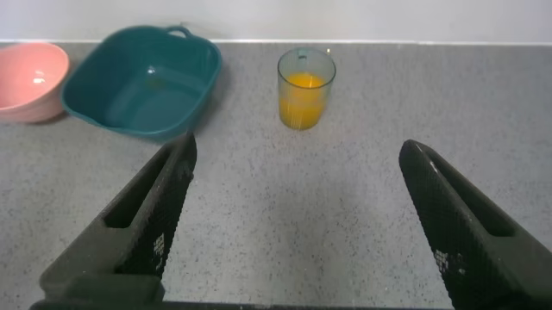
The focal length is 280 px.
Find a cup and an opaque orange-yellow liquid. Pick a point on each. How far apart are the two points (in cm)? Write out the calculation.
Cup: pixel (305, 64), depth: about 43.1 cm
Opaque orange-yellow liquid: pixel (302, 100), depth: about 40.6 cm
Difference across the image: about 6.2 cm
Depth difference = 43.1 - 40.6 = 2.5 cm
Distance = sqrt(difference across the image^2 + depth difference^2) = sqrt(6.2^2 + 2.5^2) = 6.7 cm
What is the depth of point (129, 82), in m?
0.51
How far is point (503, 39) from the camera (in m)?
0.60
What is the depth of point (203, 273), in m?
0.36
